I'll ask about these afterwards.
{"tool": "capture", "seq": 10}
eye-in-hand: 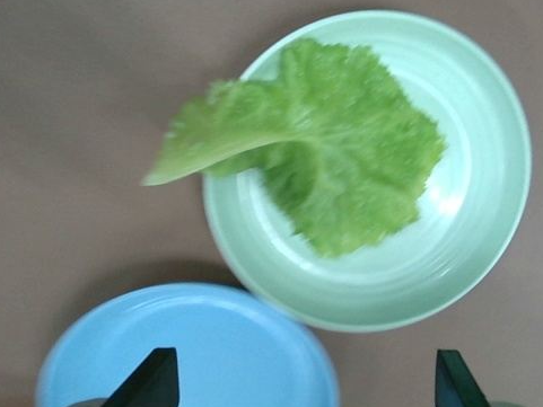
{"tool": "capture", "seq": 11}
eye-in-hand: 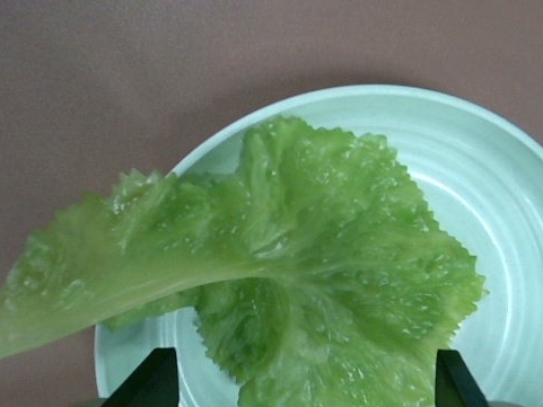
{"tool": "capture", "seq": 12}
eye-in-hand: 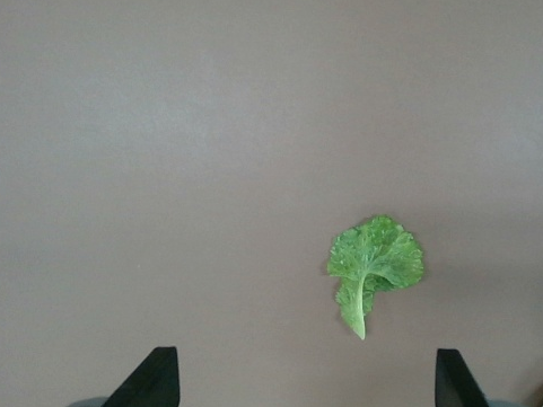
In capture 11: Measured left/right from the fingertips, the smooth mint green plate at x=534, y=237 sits 4in right.
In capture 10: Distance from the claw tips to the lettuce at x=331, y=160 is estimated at 5in.
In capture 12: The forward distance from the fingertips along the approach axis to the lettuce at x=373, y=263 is 17in.
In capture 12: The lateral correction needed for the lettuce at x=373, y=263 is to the right.
